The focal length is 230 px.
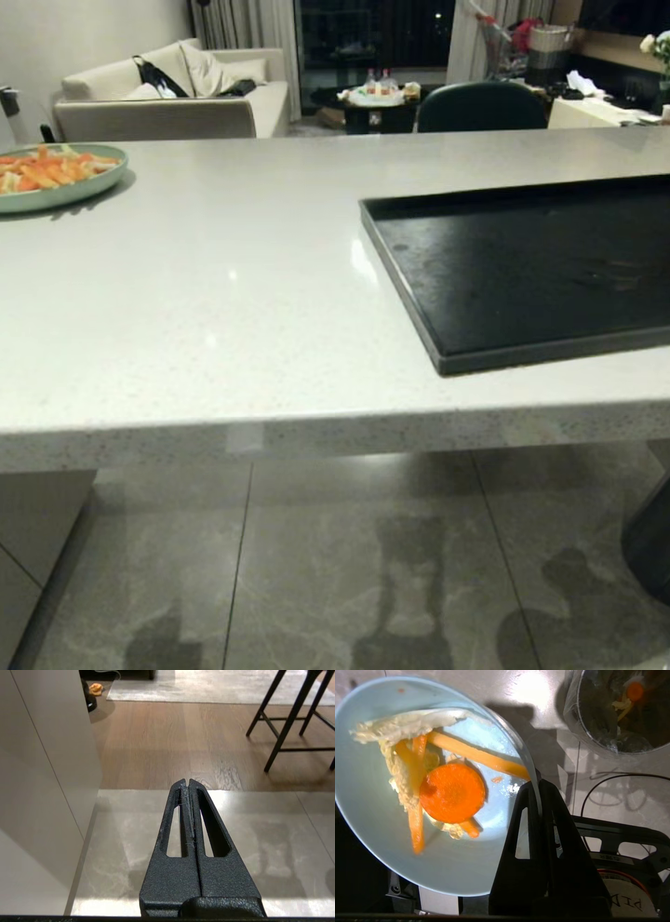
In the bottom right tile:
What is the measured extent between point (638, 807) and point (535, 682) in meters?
0.518

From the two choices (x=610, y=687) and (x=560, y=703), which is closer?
(x=610, y=687)

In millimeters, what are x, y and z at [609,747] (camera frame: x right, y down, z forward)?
(185, -82, 375)

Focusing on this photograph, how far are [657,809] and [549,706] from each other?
491 mm

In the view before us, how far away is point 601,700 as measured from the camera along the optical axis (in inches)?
18.14

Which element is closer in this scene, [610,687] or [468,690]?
[610,687]

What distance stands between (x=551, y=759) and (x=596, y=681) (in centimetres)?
36.0

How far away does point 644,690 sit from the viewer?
0.487 metres

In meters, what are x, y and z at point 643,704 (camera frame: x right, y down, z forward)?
(0.310, -0.201, 0.474)

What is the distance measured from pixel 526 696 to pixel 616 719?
311 millimetres

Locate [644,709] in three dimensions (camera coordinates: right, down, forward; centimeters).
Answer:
(30.3, -18.3, 46.0)

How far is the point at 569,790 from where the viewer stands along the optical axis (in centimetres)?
76.0

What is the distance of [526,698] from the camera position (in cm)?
67.5

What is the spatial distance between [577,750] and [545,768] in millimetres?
117

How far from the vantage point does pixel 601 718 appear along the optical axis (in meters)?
0.429

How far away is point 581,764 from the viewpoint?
715 mm

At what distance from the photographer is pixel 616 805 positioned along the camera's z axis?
740 mm

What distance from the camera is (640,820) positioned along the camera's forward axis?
2.427 ft

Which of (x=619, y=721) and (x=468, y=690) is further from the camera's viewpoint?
(x=468, y=690)

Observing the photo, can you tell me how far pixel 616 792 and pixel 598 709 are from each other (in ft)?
1.245

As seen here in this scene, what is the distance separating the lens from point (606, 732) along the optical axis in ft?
1.292
